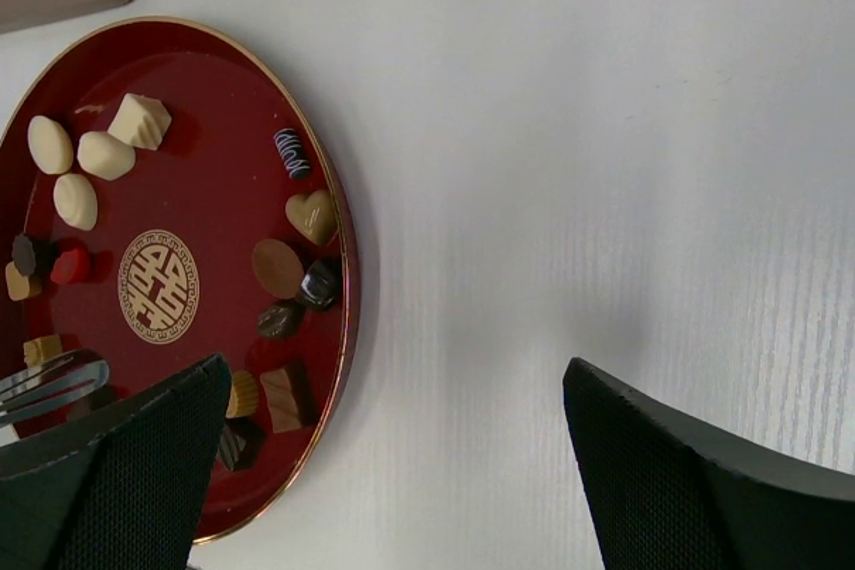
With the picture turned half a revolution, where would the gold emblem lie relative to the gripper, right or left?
Right.
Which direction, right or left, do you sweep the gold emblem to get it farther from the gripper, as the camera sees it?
Left.
